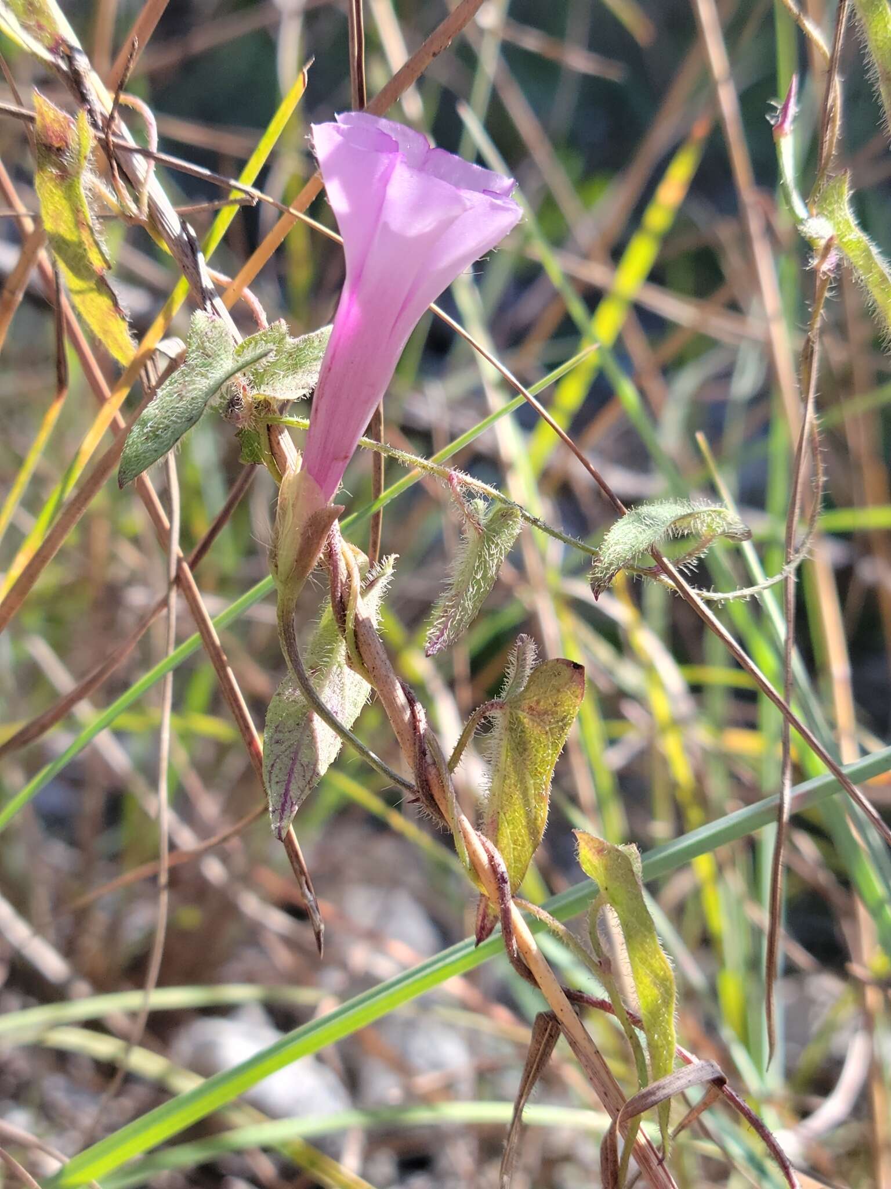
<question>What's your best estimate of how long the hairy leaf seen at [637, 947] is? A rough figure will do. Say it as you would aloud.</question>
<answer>Three centimetres.</answer>
